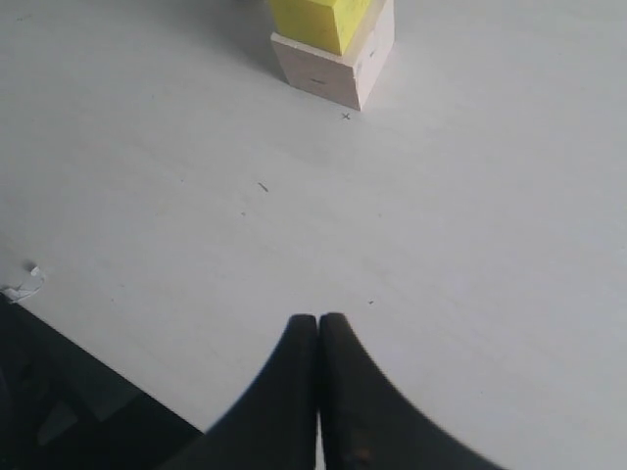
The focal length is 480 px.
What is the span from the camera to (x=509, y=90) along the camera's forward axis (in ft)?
1.47

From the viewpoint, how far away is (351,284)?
17.05 inches

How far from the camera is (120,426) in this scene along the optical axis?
20.65 inches

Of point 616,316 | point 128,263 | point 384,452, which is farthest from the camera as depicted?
point 128,263

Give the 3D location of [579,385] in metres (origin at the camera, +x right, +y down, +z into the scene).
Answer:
(0.209, 0.131, 0.379)

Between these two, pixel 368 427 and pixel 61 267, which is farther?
pixel 61 267

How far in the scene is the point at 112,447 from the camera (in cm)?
52.7

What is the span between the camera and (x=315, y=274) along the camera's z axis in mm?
442

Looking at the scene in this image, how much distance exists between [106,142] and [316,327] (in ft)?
1.58

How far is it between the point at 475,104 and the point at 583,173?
110 millimetres

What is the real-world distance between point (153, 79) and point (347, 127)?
224 mm

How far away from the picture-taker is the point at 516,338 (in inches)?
15.59

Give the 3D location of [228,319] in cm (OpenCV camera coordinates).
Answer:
(-7.6, 9.6, 44.8)

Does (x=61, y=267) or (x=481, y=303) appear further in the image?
(x=61, y=267)

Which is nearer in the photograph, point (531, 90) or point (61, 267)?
point (531, 90)

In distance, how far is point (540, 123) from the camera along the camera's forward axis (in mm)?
435

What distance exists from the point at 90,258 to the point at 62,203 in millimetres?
73

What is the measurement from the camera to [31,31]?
1.909 feet

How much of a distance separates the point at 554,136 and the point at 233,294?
0.32 metres

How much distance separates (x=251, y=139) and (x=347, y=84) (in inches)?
4.58

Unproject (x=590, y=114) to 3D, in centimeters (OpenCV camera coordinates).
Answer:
(24.6, -9.0, 42.9)

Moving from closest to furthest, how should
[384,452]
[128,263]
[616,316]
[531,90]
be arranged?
[384,452], [616,316], [531,90], [128,263]

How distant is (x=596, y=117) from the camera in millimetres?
427
